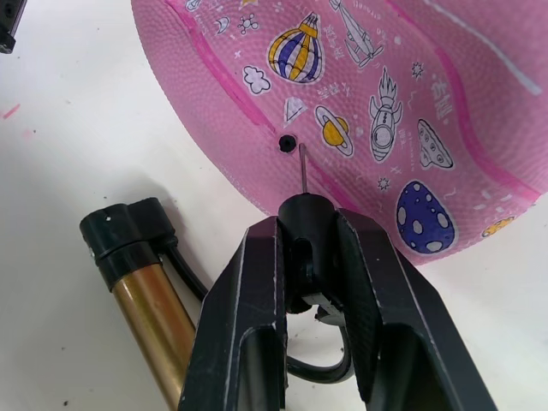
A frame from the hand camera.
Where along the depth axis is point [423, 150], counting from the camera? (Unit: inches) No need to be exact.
4
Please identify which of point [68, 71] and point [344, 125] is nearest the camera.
point [344, 125]
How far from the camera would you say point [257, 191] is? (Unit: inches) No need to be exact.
5
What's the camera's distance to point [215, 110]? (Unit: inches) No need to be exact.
5
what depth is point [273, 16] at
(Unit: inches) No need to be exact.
4
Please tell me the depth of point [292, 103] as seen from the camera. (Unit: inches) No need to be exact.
5
